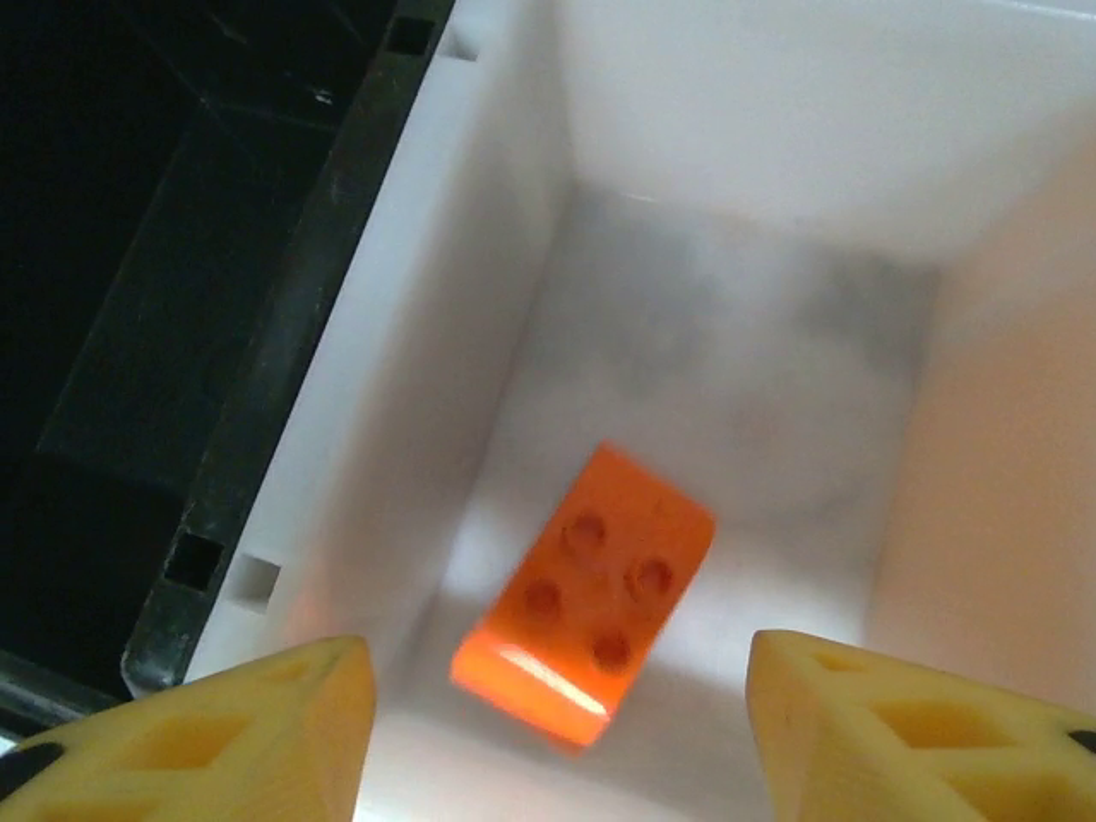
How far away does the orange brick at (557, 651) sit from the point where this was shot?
Depth: 13.1 centimetres.
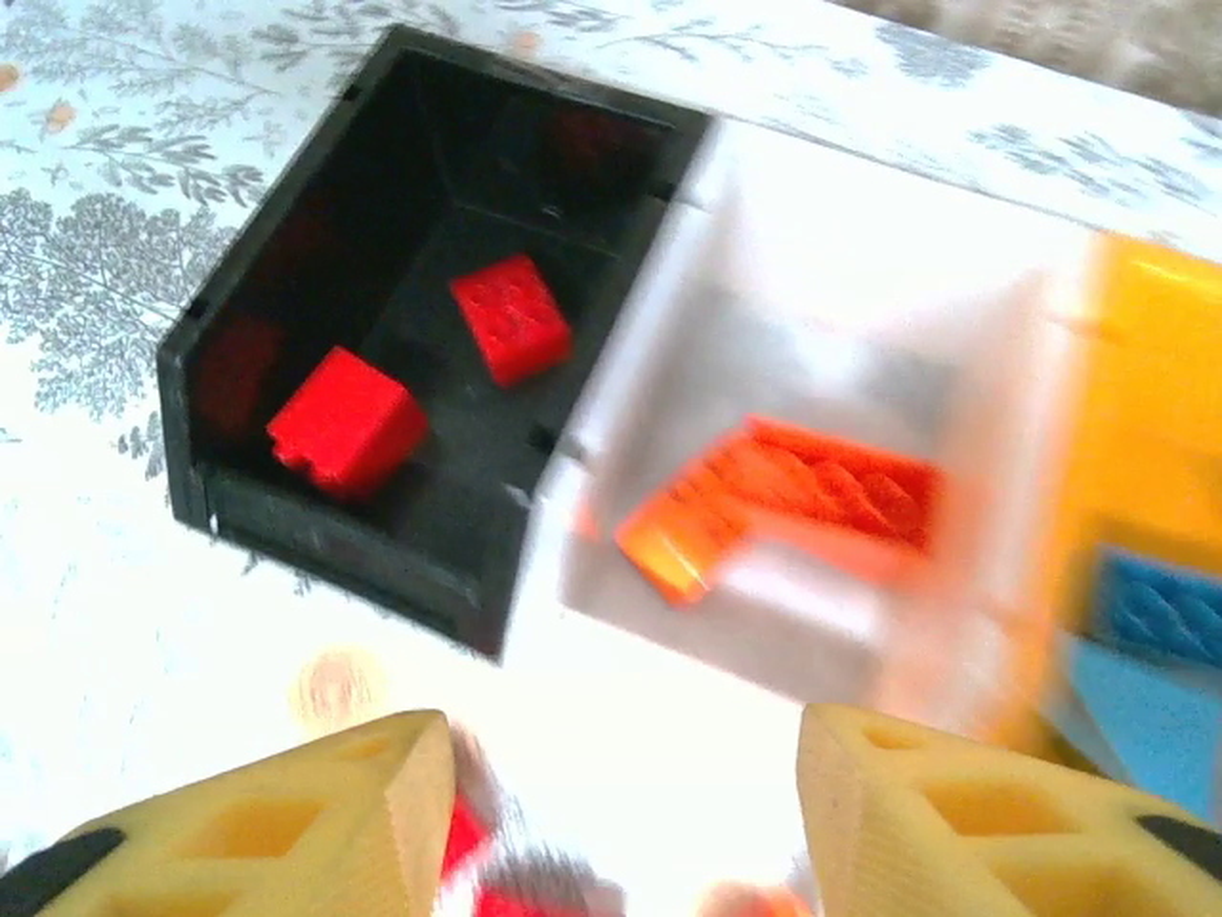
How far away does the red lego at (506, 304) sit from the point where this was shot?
Depth: 28.0 centimetres.
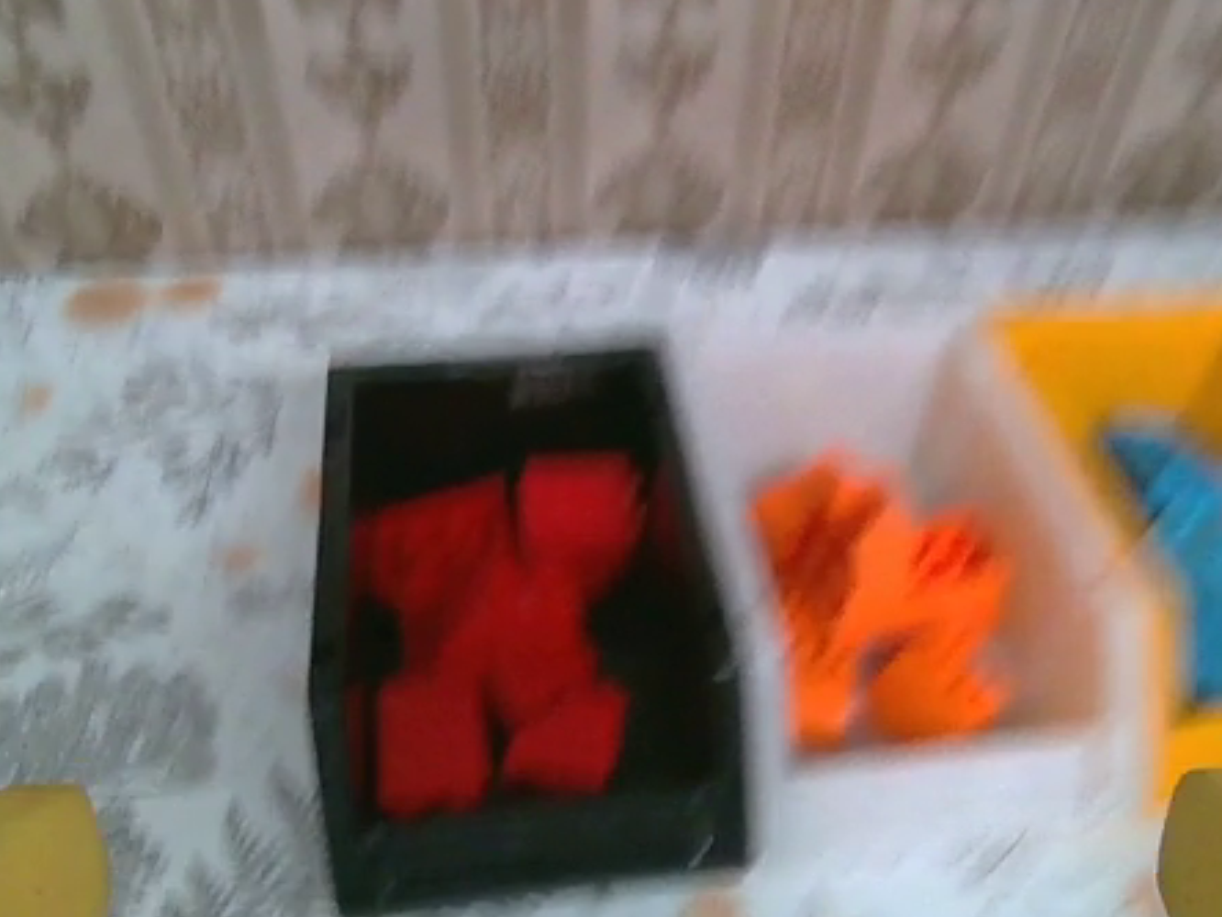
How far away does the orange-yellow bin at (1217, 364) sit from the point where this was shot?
Depth: 42.7 centimetres.
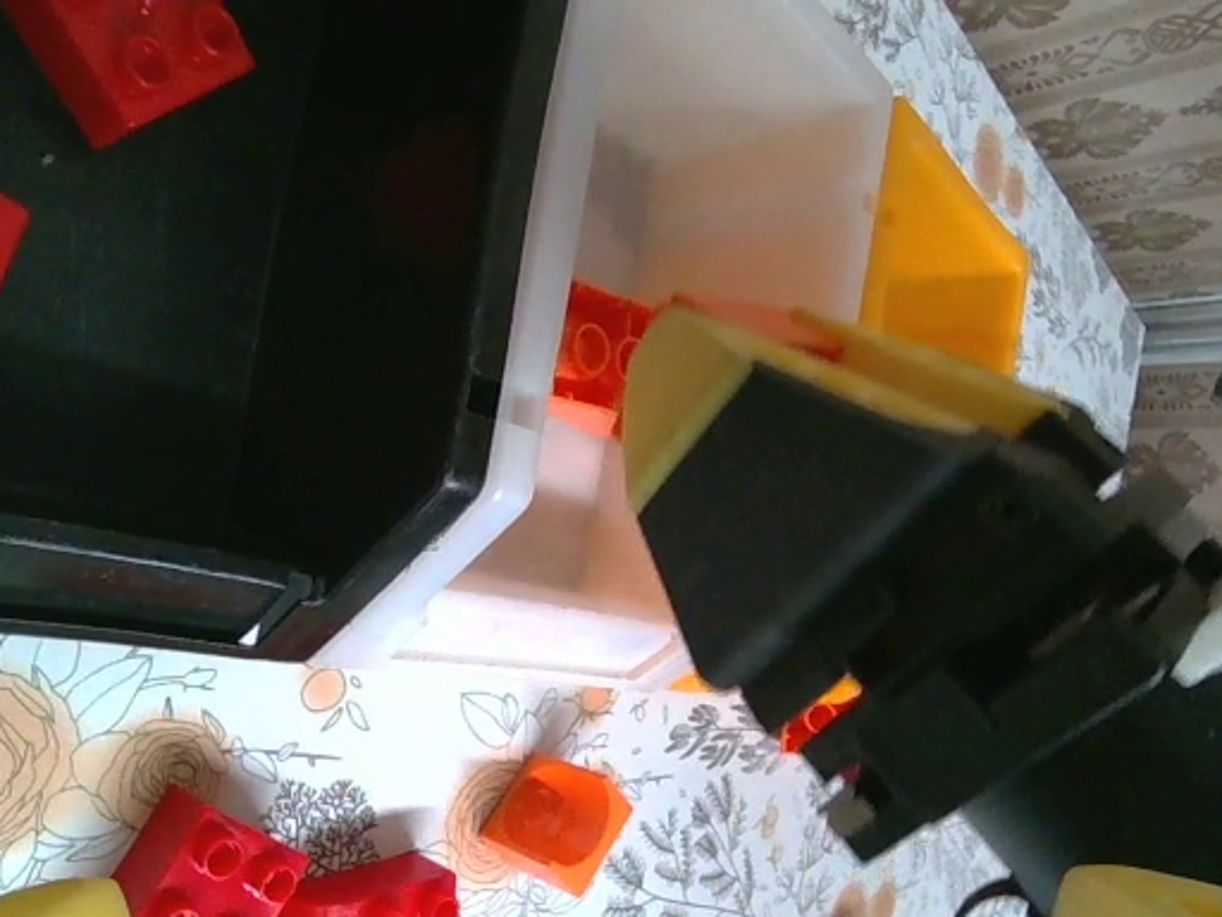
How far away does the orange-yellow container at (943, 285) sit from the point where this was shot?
Depth: 35.3 centimetres.
